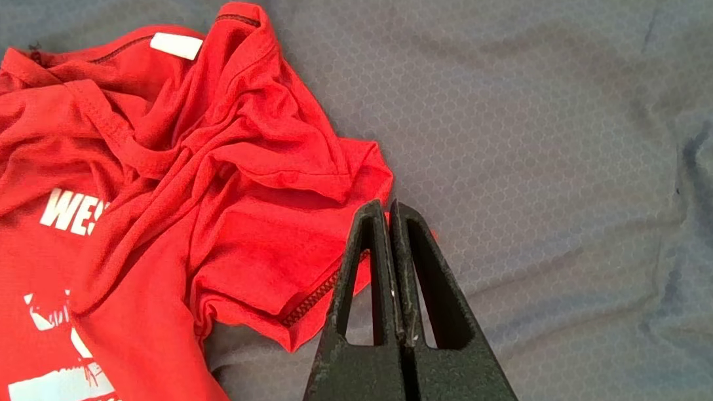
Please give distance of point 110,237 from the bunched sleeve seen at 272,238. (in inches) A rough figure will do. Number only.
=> 4
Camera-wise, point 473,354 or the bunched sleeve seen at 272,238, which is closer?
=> point 473,354
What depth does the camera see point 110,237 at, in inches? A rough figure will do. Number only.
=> 10
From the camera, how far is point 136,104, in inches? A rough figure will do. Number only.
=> 10
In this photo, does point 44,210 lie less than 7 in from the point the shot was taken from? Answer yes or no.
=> no
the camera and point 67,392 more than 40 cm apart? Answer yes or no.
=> no
